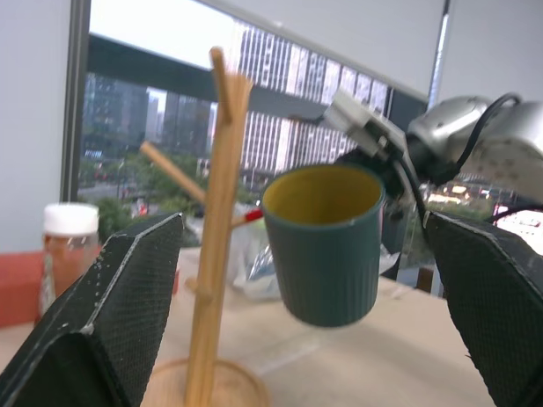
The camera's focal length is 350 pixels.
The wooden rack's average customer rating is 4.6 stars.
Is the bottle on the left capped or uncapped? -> It's capped.
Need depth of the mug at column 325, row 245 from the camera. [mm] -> 200
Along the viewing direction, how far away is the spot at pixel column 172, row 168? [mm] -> 255
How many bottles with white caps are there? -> Just one.
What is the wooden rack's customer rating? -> The wooden rack is rated 4.6 stars.
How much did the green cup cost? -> Can't tell from the photo.
